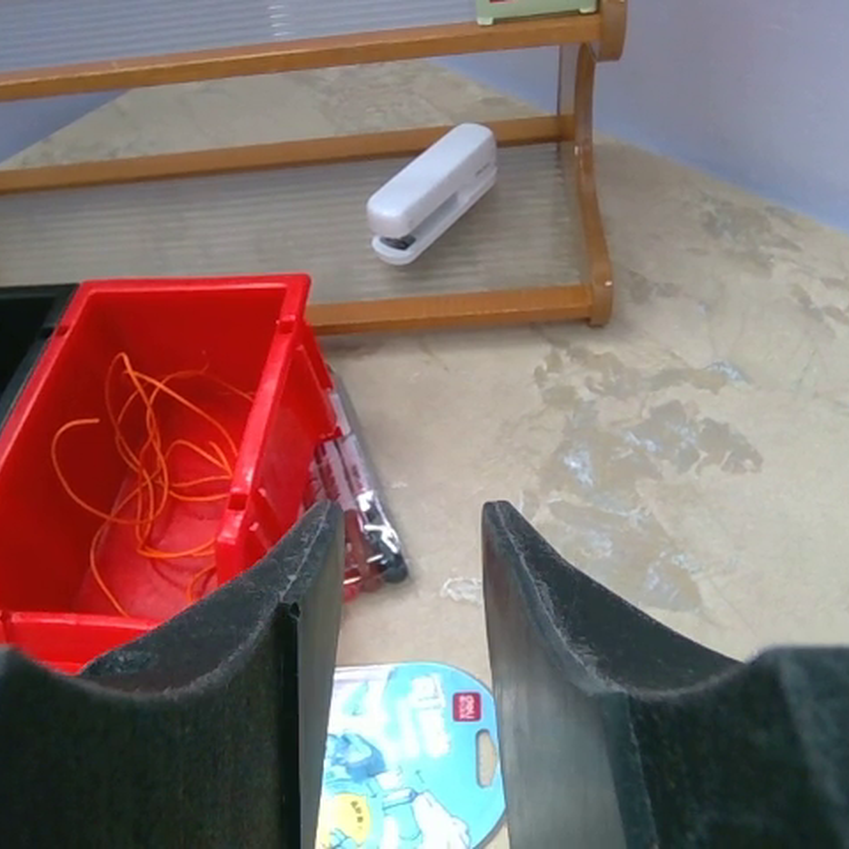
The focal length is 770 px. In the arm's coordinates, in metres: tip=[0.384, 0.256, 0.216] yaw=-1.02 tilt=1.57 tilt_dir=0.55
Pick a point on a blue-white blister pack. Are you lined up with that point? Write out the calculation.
Blue-white blister pack: at (407, 796)
Spot straight below the gripper: (475, 788)
Offset right in the image: about -0.027 m
Offset up in the image: about -0.002 m
Image right, in the arm's axes = (cos(yaw), sin(yaw)) = (cos(-1.02), sin(-1.02)) = (0.523, -0.852)
Image up, in the arm's axes = (-sin(yaw), cos(yaw)) = (0.852, 0.523)
Move = offset right * image right + offset up * image up = -0.027 * (0.523, -0.852) + (-0.002) * (0.852, 0.523) = (-0.016, 0.022) m
Goal = tip + move = (0.384, 0.256) + (-0.016, 0.022) = (0.368, 0.278) m
Distance to move = sqrt((-0.016)^2 + 0.022^2) = 0.027 m
Lined up (within 0.02 m)? 0.027 >= 0.02, so no
